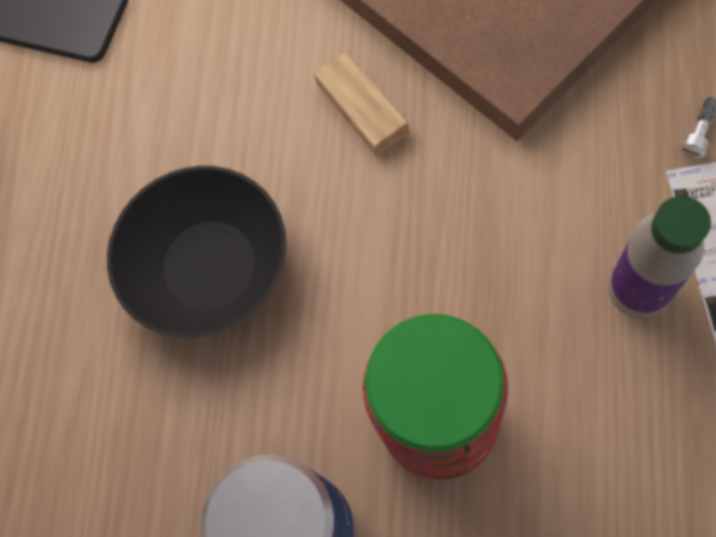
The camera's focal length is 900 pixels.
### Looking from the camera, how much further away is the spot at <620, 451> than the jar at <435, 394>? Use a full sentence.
Relative to the jar at <435, 394>, the spot at <620, 451> is further back by 4.5 inches.

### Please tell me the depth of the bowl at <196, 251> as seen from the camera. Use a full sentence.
Looking through the camera, the bowl at <196, 251> is about 26.0 inches away.

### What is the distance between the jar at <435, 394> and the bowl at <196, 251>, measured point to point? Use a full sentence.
The actual distance between the jar at <435, 394> and the bowl at <196, 251> is close to 10.1 inches.

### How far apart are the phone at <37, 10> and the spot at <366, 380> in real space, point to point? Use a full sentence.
The distance from the phone at <37, 10> to the spot at <366, 380> is 17.9 inches.

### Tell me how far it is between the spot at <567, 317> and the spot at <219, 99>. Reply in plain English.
Straight-line distance, the spot at <567, 317> to the spot at <219, 99>: 12.3 inches.

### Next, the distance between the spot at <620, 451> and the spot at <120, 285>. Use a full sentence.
Taking depth into account, the spot at <620, 451> and the spot at <120, 285> are 14.0 inches apart.

